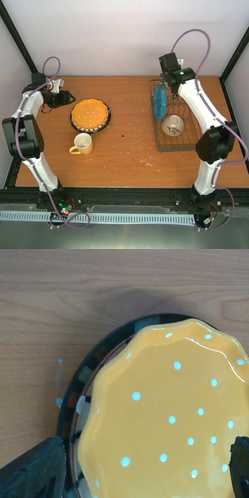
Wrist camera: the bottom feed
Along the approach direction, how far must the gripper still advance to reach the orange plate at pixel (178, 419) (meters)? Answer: 0.105 m.
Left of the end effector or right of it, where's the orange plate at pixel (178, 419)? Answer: Right.
